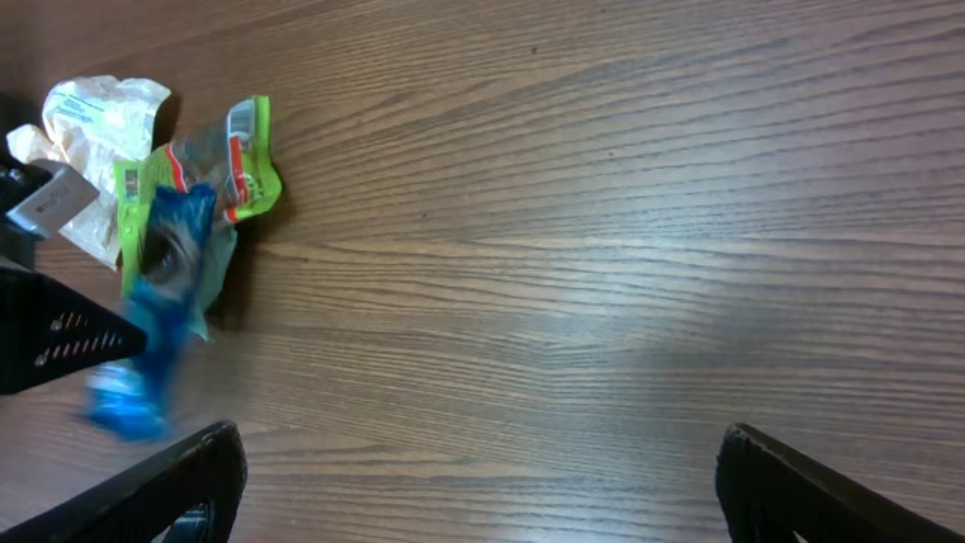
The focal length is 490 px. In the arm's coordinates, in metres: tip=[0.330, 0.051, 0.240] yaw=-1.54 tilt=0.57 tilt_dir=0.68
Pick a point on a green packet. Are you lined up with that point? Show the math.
Green packet: at (219, 157)
Going straight down, the gripper lands at: (612, 327)
Error right in the picture ≈ -0.327 m
Error up in the picture ≈ 0.135 m
Picture right, in the arm's axes = (cos(yaw), sin(yaw)) = (cos(-1.54), sin(-1.54)) = (0.031, -1.000)
Picture up, in the arm's axes = (-sin(yaw), cos(yaw)) = (1.000, 0.031)
Move = error right × picture right + error up × picture up = -0.327 × (0.031, -1.000) + 0.135 × (1.000, 0.031) = (0.125, 0.331) m
Goal = tip + move = (0.330, 0.051) + (0.125, 0.331) = (0.455, 0.382) m
Distance to move = √(0.125² + 0.331²) = 0.354 m
Lined up (within 0.02 m)? 0.354 ≥ 0.02, so no
